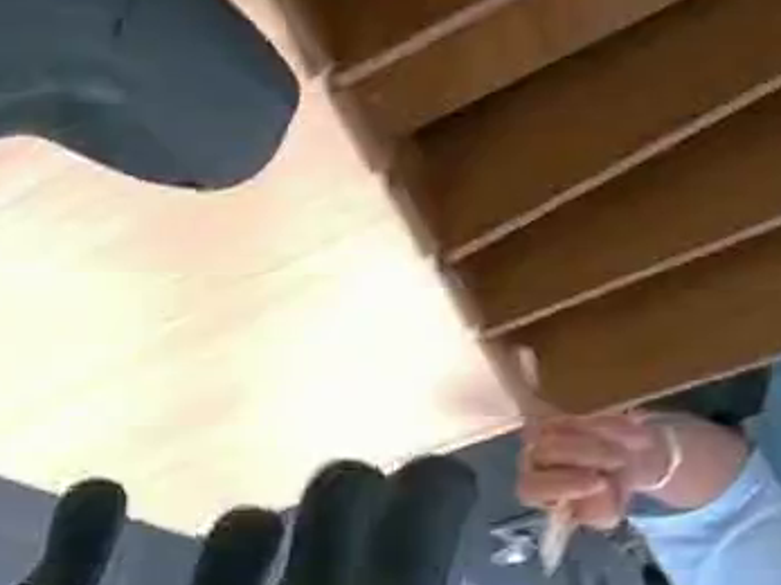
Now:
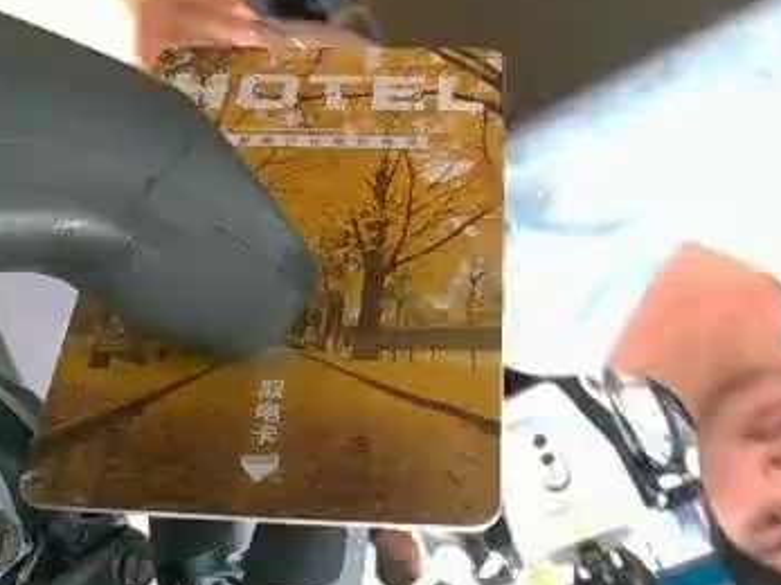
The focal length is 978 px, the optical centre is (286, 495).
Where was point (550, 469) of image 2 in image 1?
out of view
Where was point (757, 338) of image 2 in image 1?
out of view
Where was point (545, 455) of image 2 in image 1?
out of view
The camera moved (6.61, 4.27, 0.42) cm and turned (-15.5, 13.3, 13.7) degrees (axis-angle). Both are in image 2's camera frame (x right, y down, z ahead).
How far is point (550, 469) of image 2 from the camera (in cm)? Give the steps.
Same point in image 1: out of view, so can't triangulate
Depth by eye ≈ 206.0 cm
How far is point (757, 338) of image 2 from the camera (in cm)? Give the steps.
Same point in image 1: out of view, so can't triangulate
Depth by eye ≈ 83.2 cm
